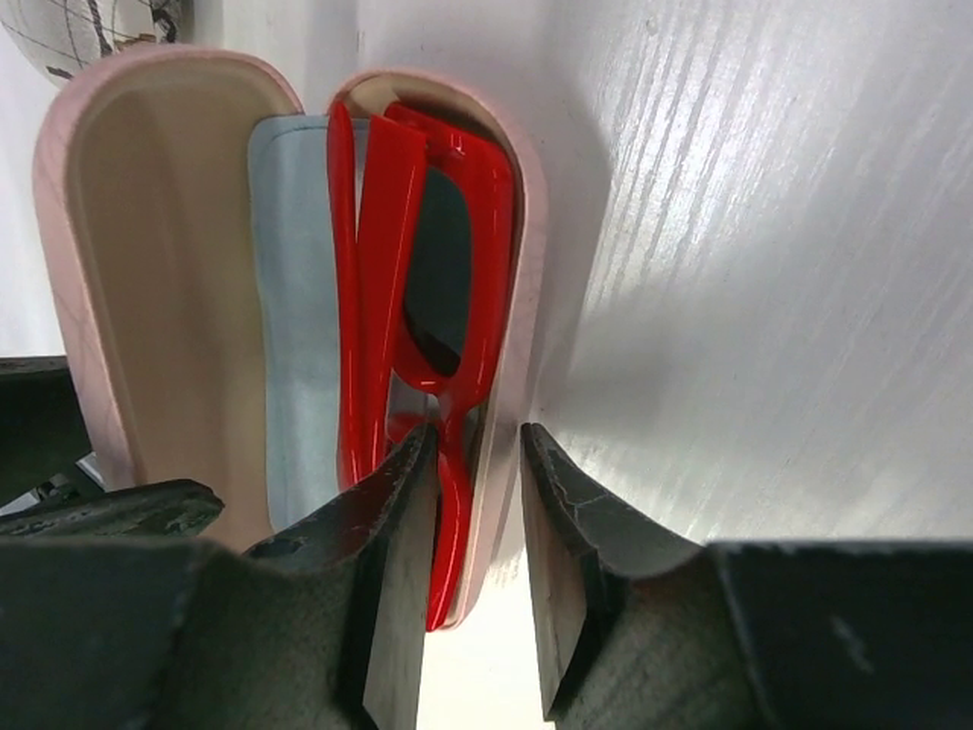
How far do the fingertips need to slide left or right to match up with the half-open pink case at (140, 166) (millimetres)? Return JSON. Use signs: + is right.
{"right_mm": -59}

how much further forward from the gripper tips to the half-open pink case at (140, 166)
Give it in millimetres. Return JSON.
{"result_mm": 11}

